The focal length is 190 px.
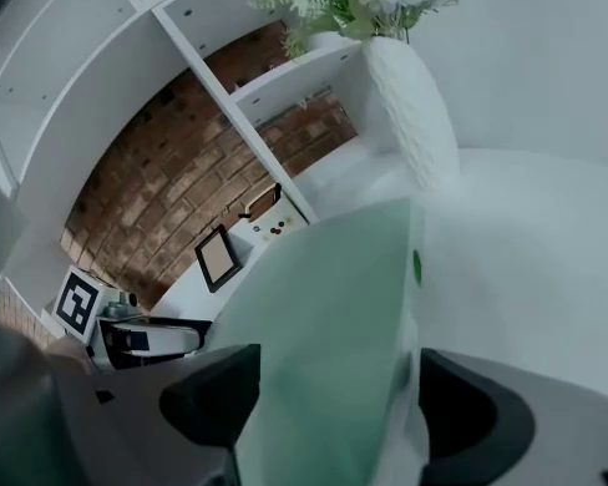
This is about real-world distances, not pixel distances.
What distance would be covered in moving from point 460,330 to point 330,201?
342mm

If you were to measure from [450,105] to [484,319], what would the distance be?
325 millimetres

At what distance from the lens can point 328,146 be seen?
56.7 cm

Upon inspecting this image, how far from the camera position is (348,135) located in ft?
1.853

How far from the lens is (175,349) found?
15.6 centimetres

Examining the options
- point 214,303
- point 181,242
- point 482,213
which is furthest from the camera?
point 181,242

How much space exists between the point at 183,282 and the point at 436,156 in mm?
680

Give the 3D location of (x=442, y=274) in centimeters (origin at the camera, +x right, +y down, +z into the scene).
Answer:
(10.9, 2.4, 12.3)

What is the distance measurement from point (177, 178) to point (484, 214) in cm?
68.7

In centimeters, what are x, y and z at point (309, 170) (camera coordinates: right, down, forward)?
(1.2, -20.3, 51.1)

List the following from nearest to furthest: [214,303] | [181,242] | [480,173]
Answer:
1. [480,173]
2. [214,303]
3. [181,242]

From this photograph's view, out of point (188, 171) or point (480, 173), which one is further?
point (188, 171)

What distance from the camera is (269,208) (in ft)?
1.150

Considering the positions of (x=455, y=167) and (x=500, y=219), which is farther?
(x=455, y=167)

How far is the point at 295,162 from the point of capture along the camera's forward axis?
1.863 ft

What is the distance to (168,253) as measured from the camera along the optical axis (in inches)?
22.69

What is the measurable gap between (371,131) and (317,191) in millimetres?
202

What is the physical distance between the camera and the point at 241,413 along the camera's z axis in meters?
0.060

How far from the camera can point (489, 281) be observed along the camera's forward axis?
0.093m

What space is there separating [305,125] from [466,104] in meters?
0.444

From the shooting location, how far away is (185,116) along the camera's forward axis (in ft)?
1.504

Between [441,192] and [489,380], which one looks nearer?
[489,380]

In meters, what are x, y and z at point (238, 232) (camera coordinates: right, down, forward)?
(-0.185, -0.031, 0.531)
